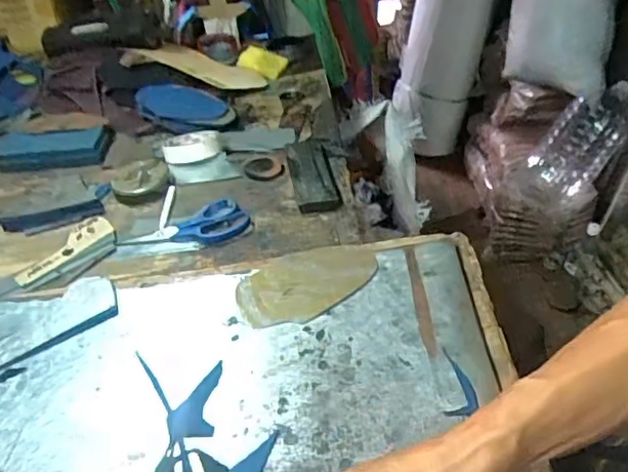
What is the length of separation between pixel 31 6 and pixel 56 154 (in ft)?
1.249

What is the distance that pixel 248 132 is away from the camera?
3.060ft

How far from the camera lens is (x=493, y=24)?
7.109ft

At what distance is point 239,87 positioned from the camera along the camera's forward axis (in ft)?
3.426

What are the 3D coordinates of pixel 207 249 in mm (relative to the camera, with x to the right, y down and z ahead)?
(-127, 17, 708)

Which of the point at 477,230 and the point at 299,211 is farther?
the point at 477,230

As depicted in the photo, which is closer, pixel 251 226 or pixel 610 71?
pixel 251 226

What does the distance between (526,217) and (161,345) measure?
144.7 centimetres

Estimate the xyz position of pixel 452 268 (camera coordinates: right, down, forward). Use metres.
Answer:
(0.141, 0.033, 0.586)

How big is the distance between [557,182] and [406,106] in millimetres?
826

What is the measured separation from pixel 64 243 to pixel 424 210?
0.658m

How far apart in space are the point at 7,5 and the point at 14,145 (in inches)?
13.67

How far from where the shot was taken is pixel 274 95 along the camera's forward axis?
3.377 ft

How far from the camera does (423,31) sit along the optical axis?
6.861 feet

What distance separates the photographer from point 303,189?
2.490ft

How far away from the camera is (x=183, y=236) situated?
72.2 centimetres

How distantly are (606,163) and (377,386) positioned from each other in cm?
147.0

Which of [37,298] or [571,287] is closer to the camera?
[37,298]

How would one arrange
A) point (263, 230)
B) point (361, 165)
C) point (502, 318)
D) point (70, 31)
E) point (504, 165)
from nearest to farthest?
point (263, 230), point (70, 31), point (361, 165), point (502, 318), point (504, 165)

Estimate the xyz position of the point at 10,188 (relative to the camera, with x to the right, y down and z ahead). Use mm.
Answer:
(-427, -67, 855)

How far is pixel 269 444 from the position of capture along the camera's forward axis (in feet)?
1.571

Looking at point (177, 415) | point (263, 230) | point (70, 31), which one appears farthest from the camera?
point (70, 31)

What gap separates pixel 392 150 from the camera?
1192 millimetres
